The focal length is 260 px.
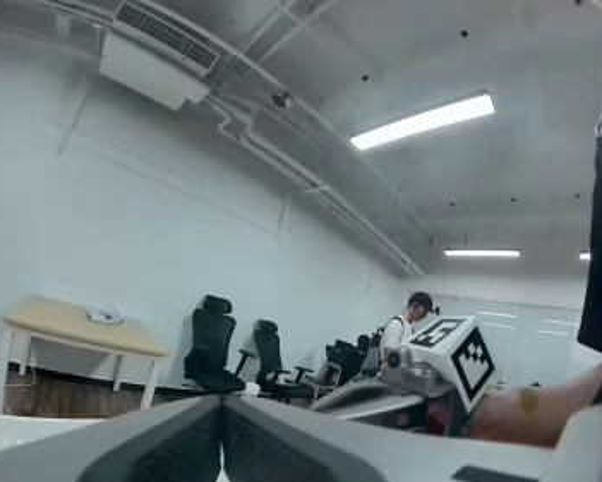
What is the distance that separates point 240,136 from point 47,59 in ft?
6.989

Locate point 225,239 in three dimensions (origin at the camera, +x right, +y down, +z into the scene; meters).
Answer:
(-0.827, -0.029, 2.799)

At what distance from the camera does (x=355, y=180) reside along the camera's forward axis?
4.307 m

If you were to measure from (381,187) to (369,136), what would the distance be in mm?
2128

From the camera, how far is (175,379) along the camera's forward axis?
225.1 cm

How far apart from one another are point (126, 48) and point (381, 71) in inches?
92.87

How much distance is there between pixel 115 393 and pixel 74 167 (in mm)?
2182

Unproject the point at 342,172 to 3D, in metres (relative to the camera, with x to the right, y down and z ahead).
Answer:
(0.646, -1.043, 4.091)

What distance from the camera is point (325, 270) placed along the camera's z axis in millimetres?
4035

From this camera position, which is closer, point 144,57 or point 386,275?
point 144,57

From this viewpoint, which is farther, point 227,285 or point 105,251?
point 227,285

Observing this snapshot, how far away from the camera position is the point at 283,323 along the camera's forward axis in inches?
132.80

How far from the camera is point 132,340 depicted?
1.327m

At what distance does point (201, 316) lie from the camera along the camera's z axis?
238.9 cm

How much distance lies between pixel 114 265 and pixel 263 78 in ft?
7.999

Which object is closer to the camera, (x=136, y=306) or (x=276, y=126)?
(x=136, y=306)

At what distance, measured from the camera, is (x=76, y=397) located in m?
1.320

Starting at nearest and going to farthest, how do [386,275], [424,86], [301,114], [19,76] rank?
[19,76] < [424,86] < [301,114] < [386,275]

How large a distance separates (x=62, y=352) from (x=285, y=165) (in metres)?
2.998

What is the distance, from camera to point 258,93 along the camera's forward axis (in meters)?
2.519

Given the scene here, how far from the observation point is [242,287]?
292.6cm

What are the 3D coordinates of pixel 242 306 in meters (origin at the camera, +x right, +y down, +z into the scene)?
(-0.659, 0.765, 2.910)

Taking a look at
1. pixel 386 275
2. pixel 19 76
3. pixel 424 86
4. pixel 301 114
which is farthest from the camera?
pixel 386 275
